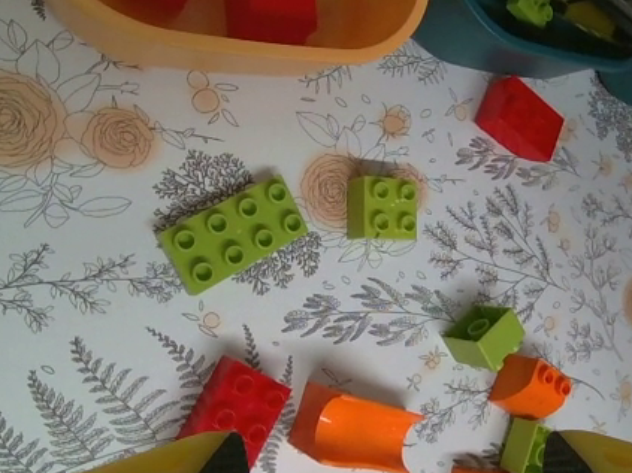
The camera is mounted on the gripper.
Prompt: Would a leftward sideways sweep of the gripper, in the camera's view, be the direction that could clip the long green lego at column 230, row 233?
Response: Yes.

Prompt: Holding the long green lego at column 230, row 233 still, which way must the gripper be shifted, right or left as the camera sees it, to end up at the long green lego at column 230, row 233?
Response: Left.

